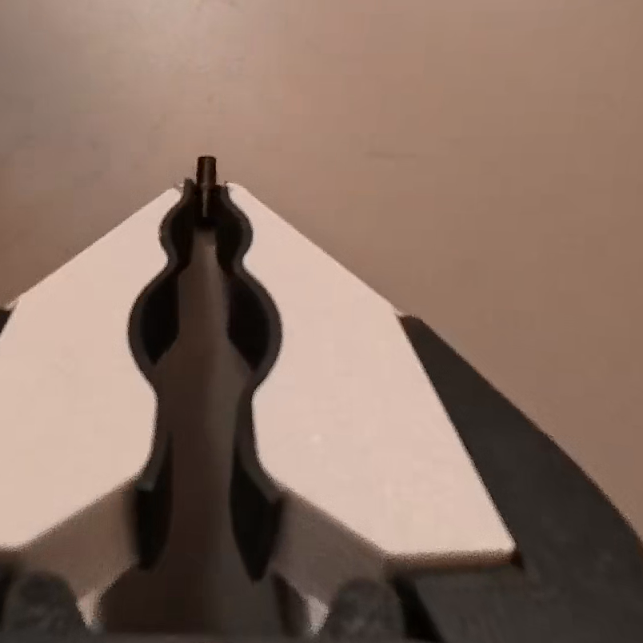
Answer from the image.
Which is farther out, the spot at pixel (380, 64) or the spot at pixel (47, 365)? -> The spot at pixel (380, 64) is farther.
Camera distance of the spot at pixel (571, 561) in cm? -> Its depth is about 7.2 centimeters.
Tell me the distance from the viewpoint to the spot at pixel (16, 313). I need it in cm. -> Its depth is about 8.8 centimeters.
I need to know: is the spot at pixel (568, 141) nearer the camera than the spot at pixel (441, 413) is? -> no
Not the pixel distance, the real one: how far is the spot at pixel (441, 413) from the spot at pixel (571, 561) in cm? -> Roughly 2.0 centimeters.
